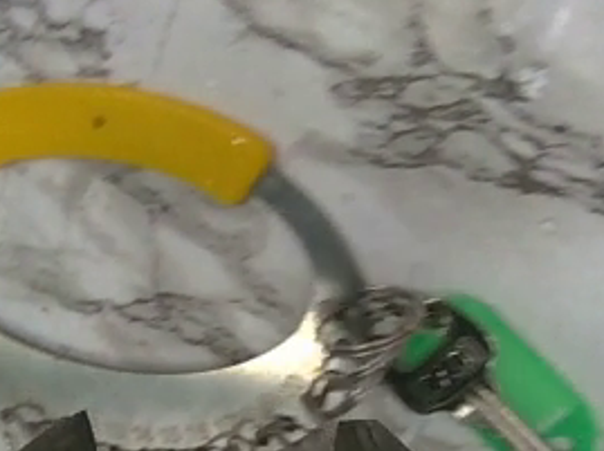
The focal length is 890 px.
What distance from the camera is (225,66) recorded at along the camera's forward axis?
0.654ft

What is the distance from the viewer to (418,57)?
0.19 m

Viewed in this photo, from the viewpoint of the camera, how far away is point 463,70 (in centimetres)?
18.5

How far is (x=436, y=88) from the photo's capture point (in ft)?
0.61

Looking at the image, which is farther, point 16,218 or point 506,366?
point 16,218

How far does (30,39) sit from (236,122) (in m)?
0.06

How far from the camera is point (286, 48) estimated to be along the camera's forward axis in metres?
0.20

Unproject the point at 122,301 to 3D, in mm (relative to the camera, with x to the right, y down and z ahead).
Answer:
(-44, 19, 216)

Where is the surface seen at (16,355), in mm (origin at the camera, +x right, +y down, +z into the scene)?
(-75, 34, 227)

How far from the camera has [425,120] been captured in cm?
18.9

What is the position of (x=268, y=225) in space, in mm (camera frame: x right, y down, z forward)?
(-8, 0, 202)

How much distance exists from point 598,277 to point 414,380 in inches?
1.72

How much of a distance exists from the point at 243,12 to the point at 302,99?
0.074 feet

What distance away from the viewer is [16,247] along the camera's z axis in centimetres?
22.2

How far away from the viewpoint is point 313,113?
195 mm

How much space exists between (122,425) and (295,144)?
8.5 centimetres

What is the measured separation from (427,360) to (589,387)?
0.112 feet

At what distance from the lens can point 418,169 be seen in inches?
7.51

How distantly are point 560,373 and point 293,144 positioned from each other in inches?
2.98

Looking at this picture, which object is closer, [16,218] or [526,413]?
[526,413]
